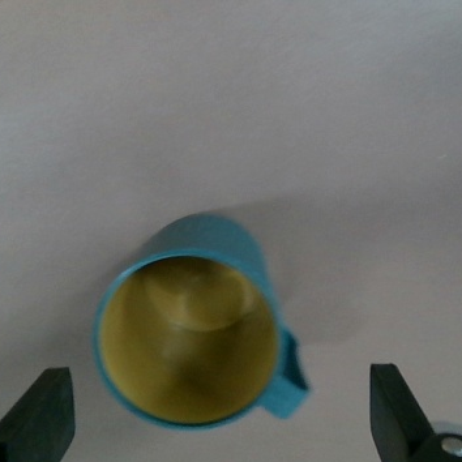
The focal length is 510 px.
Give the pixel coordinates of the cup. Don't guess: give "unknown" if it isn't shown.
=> column 193, row 325
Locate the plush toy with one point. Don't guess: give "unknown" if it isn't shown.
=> unknown
